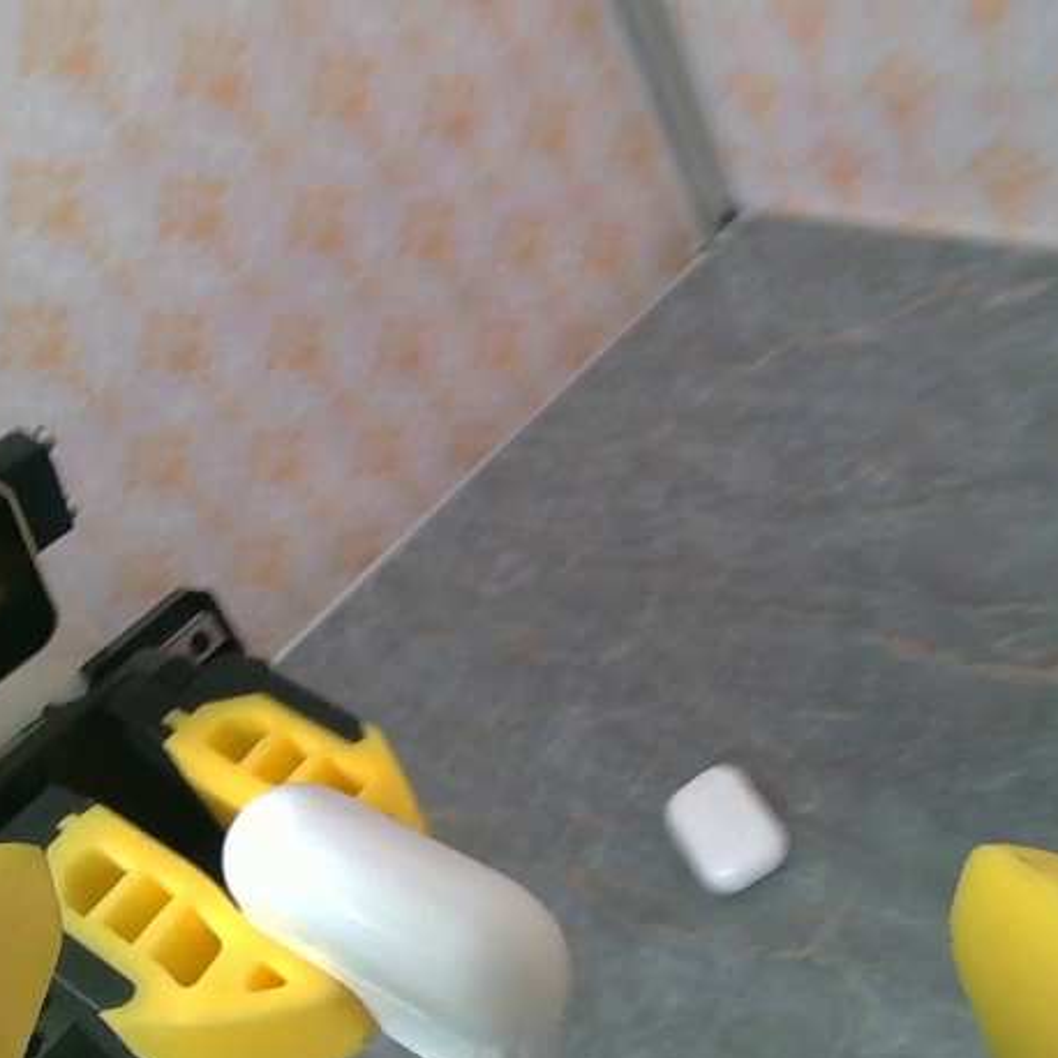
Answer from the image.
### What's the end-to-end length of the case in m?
0.059 m.

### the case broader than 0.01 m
Yes.

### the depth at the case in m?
0.133 m.

